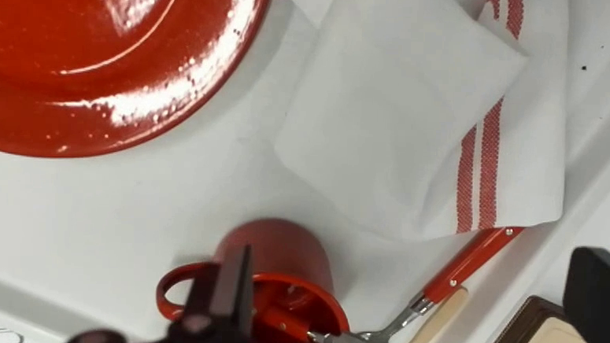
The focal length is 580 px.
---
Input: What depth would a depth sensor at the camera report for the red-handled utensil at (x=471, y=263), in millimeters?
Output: 378
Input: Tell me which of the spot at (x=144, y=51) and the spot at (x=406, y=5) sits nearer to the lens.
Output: spot at (x=406, y=5)
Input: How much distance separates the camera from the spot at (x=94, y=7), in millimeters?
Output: 329
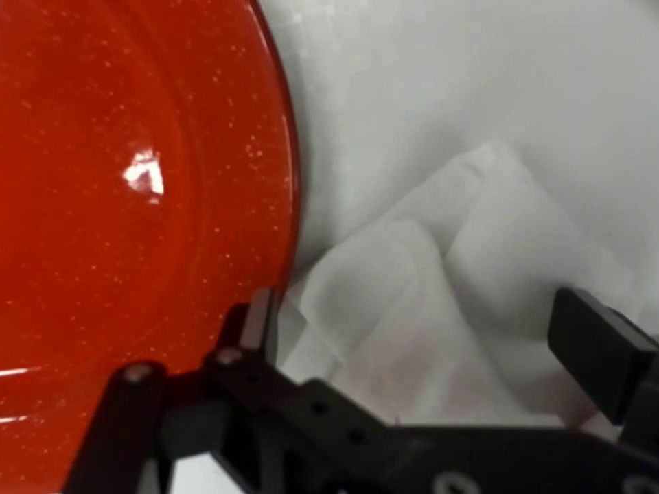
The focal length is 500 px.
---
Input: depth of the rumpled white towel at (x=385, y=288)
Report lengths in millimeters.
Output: 181
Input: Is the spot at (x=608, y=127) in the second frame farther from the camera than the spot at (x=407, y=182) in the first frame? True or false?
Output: false
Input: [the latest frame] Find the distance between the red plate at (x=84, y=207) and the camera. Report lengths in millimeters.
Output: 186
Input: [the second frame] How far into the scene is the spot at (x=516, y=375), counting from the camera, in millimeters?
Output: 174
